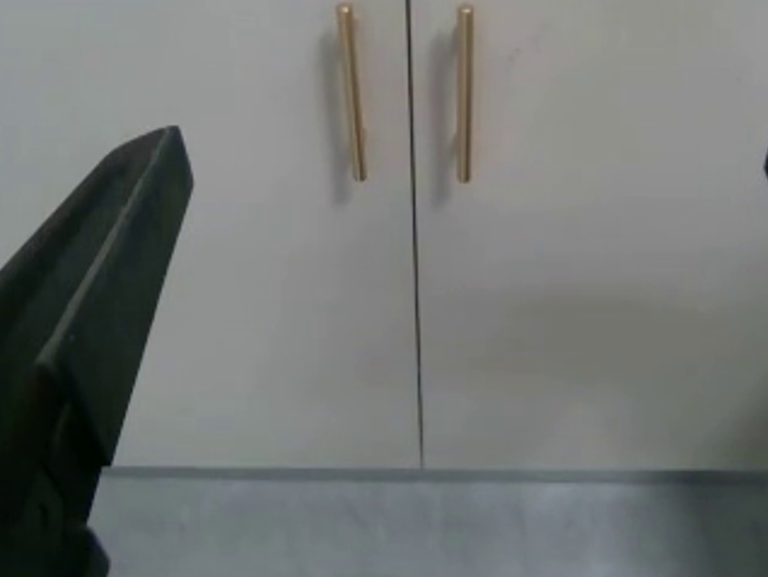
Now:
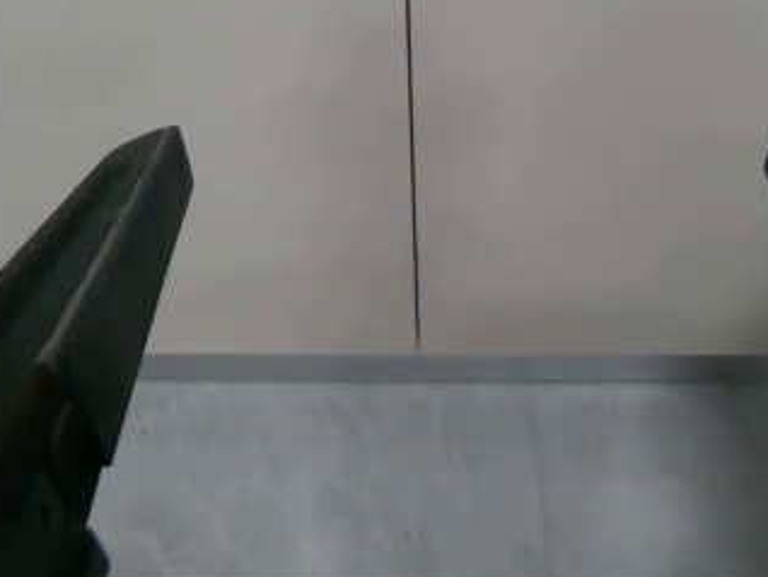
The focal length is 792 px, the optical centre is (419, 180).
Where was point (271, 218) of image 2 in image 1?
[298, 370]
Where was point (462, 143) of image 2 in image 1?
[460, 319]
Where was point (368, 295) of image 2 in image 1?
[379, 426]
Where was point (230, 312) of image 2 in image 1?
[261, 437]
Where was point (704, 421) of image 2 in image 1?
[671, 522]
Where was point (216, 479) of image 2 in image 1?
[246, 573]
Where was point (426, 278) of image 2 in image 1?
[429, 414]
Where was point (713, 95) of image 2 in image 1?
[670, 288]
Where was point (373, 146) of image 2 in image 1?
[385, 320]
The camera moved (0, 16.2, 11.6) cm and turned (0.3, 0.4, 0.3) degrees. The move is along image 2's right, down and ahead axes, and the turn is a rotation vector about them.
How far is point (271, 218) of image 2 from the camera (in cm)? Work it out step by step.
In image 1: (298, 370)
Lens distortion: small
With the camera's turn undone = (298, 370) rotated by (-0.3, -0.4, -0.3) degrees = (293, 375)
Parallax in y = 375 - 218 = 157 px
Pixels from centre = 375 - 180 = 195 px
Depth = (focal length · move down - pixels from centre · move ahead) / parallax = (792 · 16.2 - 195 · 11.6) / 157 = (12830.4 - 2262) / 157 = 10568.4 / 157 = 67.3 cm
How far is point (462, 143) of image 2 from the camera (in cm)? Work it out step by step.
In image 1: (460, 319)
Lens distortion: small
With the camera's turn undone = (460, 319) rotated by (-0.3, -0.4, -0.3) degrees = (455, 323)
Parallax in y = 323 - 143 = 180 px
Pixels from centre = 323 - 180 = 143 px
Depth = (focal length · move down - pixels from centre · move ahead) / parallax = (792 · 16.2 - 143 · 11.6) / 180 = (12830.4 - 1658.8) / 180 = 11171.6 / 180 = 62.1 cm
